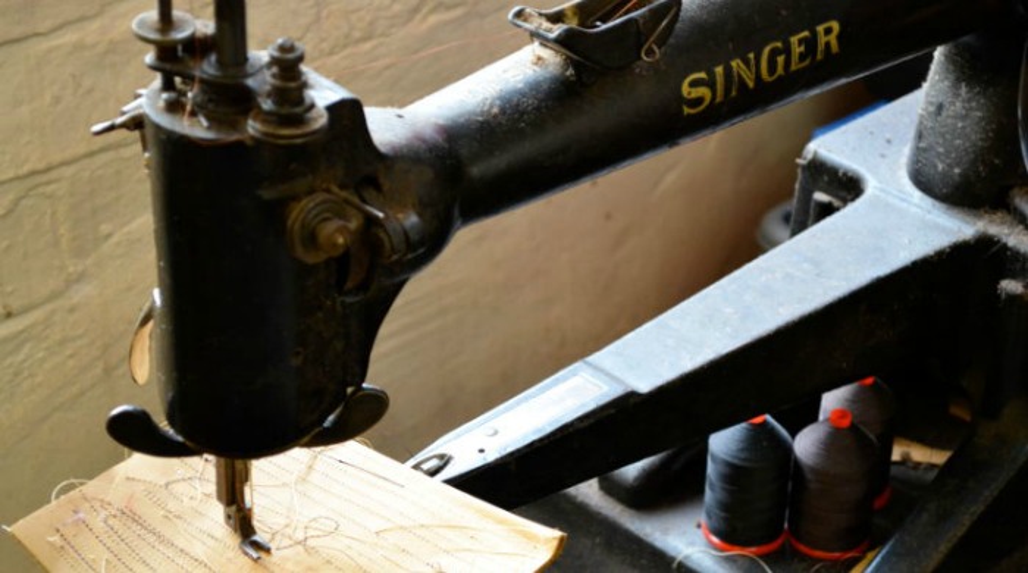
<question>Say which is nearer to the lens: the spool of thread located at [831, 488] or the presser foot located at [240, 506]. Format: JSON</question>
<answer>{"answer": "presser foot"}</answer>
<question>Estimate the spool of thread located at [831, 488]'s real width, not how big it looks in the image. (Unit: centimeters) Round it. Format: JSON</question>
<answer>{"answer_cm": 5}</answer>
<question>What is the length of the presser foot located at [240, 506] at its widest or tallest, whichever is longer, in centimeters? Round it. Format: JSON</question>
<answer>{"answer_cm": 6}</answer>
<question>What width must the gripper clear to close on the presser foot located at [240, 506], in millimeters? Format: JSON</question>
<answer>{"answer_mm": 15}</answer>
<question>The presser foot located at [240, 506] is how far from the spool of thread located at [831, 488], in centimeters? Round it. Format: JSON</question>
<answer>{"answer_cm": 47}</answer>
